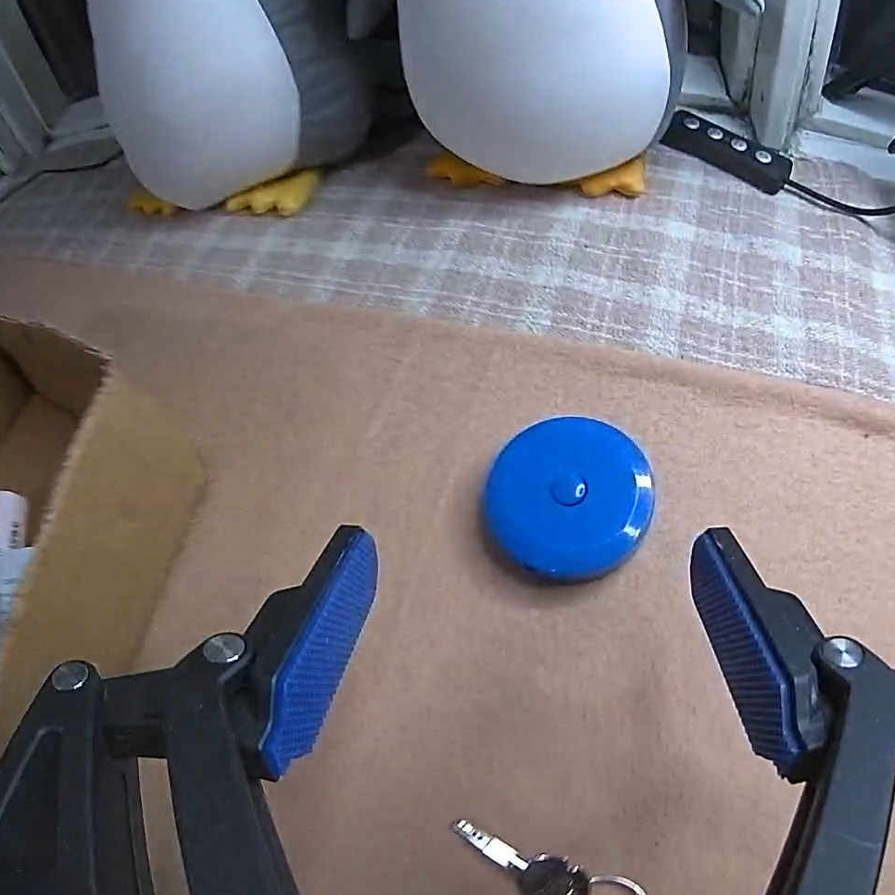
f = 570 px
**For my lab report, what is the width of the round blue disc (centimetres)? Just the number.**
5.0

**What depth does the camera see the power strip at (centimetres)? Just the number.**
25.1

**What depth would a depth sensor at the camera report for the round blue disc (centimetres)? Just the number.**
16.0

